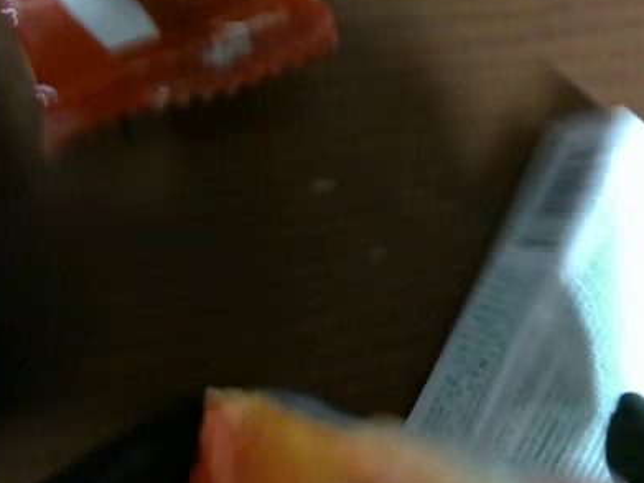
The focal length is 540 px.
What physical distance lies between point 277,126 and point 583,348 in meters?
0.073

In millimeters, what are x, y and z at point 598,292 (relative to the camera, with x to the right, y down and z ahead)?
(51, 10, 93)

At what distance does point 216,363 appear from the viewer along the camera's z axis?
10.8cm

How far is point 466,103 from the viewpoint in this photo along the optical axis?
0.117m

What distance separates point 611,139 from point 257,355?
0.267 feet

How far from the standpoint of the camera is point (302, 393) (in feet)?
0.362

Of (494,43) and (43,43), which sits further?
(494,43)

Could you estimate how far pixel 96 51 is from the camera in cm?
9.0

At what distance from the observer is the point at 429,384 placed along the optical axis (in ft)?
0.371

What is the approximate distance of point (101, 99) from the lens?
0.314ft

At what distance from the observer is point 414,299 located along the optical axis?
0.114 metres

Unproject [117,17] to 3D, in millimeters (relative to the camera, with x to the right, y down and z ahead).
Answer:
(-31, -34, 86)

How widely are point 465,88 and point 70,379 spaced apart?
0.098 m

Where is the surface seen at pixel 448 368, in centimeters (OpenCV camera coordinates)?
(2.7, 2.7, 11.0)

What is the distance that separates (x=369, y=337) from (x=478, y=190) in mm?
40

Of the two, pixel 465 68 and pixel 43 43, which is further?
pixel 465 68

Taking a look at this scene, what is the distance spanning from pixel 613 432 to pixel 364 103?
0.079 m

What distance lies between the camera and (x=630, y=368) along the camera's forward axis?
94mm

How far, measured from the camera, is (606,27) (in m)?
0.123

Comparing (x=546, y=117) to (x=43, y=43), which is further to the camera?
(x=546, y=117)

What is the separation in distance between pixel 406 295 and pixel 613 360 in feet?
0.141
